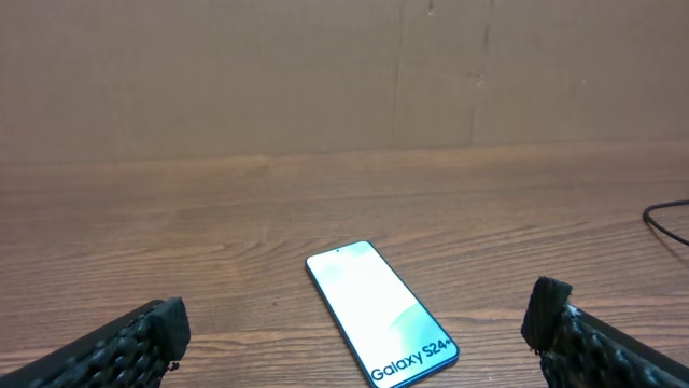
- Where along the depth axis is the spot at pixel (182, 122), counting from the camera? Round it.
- 56 centimeters, roughly.
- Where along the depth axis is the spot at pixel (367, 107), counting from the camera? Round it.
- 59 centimeters, roughly.
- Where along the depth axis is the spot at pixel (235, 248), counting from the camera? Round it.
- 38 centimeters, roughly.
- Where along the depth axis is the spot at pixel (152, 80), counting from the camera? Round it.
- 53 centimeters, roughly.
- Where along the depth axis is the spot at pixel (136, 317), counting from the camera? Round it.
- 8 centimeters, roughly.
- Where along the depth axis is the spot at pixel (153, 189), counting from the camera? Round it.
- 50 centimeters, roughly.
